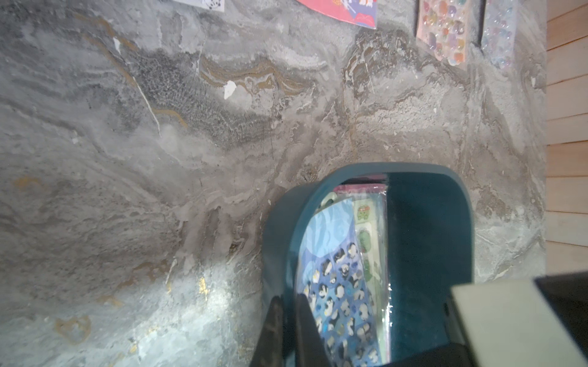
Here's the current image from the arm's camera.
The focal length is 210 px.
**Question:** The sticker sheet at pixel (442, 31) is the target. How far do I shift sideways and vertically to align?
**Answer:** 0.177 m to the right / 0.132 m up

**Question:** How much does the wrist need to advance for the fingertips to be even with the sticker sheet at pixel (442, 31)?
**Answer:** Approximately 0.225 m

